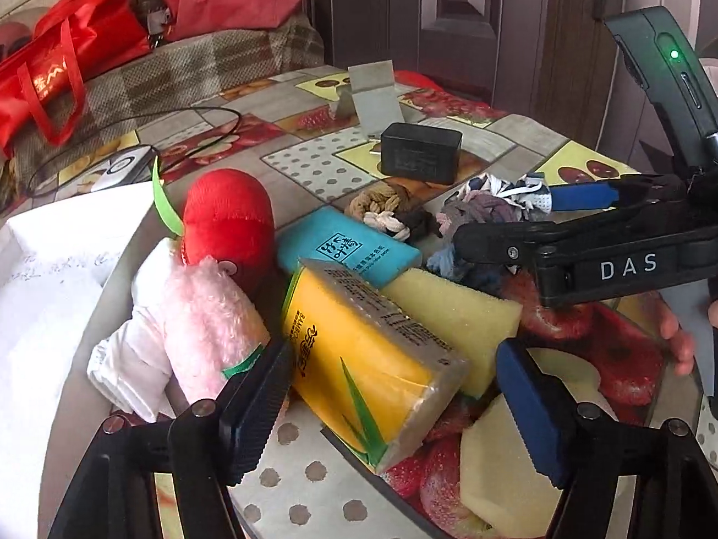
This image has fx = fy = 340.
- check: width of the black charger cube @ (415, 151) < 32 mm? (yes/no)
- no
